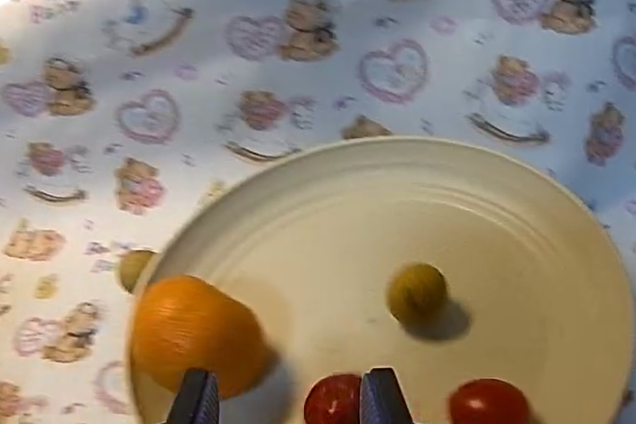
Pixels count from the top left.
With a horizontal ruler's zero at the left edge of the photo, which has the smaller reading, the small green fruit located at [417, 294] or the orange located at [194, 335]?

The orange

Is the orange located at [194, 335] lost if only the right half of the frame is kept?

Yes

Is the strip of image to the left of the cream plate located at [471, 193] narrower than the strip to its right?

No

